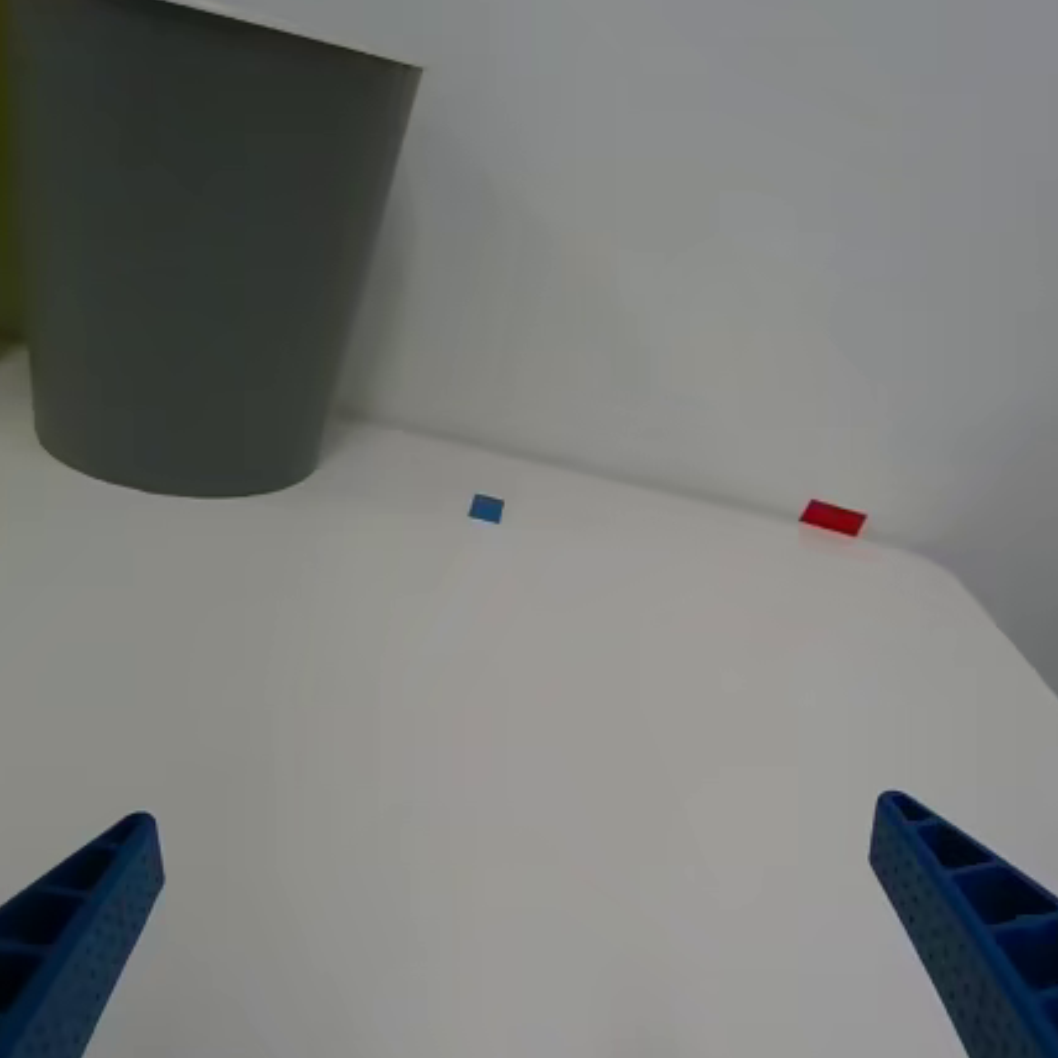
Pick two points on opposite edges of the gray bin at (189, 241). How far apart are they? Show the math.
Real size: about 23.5 cm
Edges: (89, 472), (211, 14)
Size in the image = sqrt((211 - 89)^2 + (472 - 14)^2) = 474 px
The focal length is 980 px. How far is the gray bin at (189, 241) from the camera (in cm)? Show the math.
Distance from the camera = focal length * real size / size in the image = 980 * 23.5 / 474 = 48.6 cm
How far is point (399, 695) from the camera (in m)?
0.398
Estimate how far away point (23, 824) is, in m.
0.292
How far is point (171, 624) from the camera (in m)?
0.409
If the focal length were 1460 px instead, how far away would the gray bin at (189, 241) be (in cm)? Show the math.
Distance from the camera = focal length * real size / size in the image = 1460 * 23.5 / 474 = 72.4 cm
